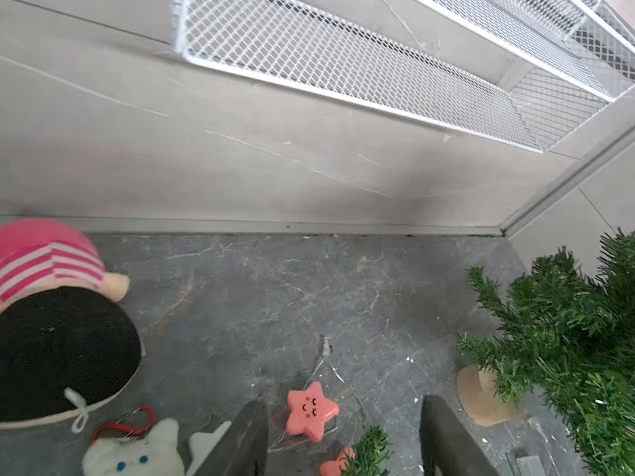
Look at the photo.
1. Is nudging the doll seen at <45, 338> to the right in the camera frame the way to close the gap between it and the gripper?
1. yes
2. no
1.
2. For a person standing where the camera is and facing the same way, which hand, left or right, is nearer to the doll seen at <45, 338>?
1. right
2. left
2.
